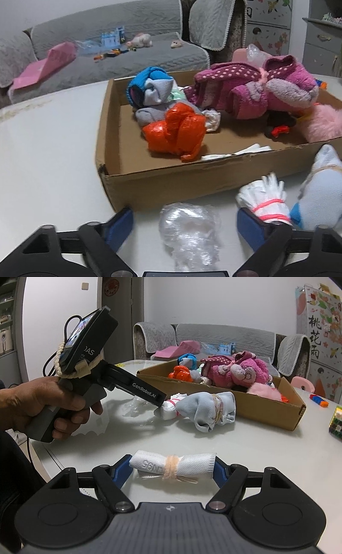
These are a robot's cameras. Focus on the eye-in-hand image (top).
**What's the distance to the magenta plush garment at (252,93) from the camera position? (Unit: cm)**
Approx. 21.4 centimetres

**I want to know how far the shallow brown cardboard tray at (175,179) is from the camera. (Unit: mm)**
Approx. 145 millimetres

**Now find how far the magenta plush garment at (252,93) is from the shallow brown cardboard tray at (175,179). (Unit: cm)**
Approx. 13.3 centimetres

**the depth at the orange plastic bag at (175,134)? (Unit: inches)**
Approx. 7.8 inches

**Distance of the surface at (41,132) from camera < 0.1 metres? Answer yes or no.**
No

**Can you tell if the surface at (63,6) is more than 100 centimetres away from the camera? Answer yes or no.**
Yes

